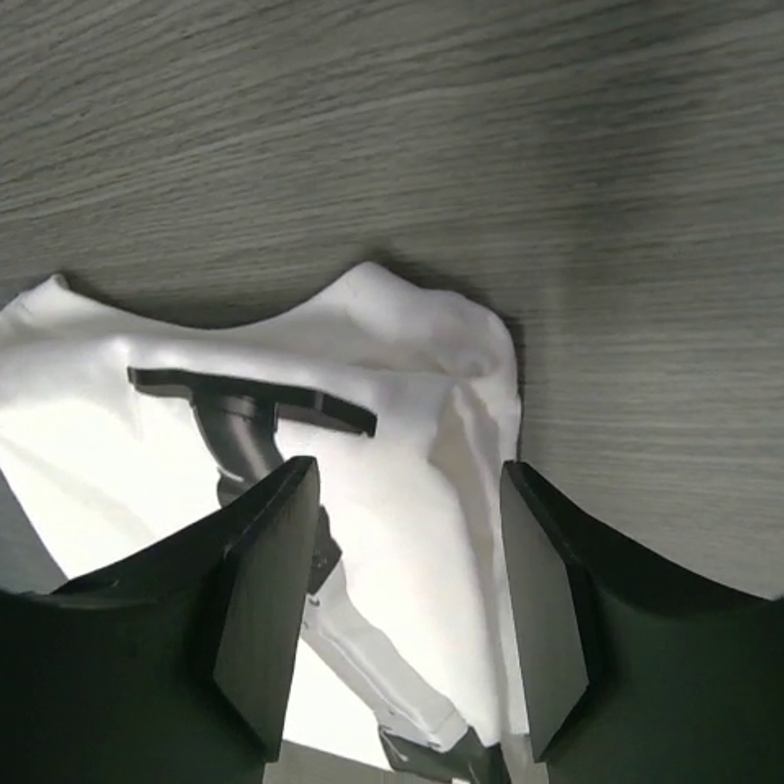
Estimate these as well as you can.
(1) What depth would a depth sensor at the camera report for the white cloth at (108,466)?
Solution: roughly 9.5 in
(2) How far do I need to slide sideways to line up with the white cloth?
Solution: left by 4.5 in
